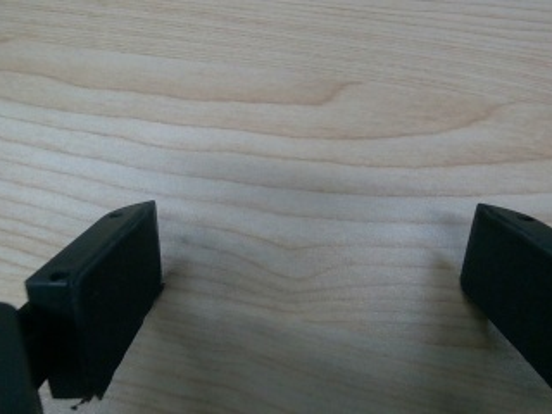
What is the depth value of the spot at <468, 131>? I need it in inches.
4.9 in
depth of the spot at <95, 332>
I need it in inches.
2.5 in
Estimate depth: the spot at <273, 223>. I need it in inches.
4.3 in
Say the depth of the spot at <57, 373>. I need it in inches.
2.5 in
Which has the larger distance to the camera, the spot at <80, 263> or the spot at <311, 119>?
the spot at <311, 119>
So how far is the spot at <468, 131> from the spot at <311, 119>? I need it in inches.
2.1 in
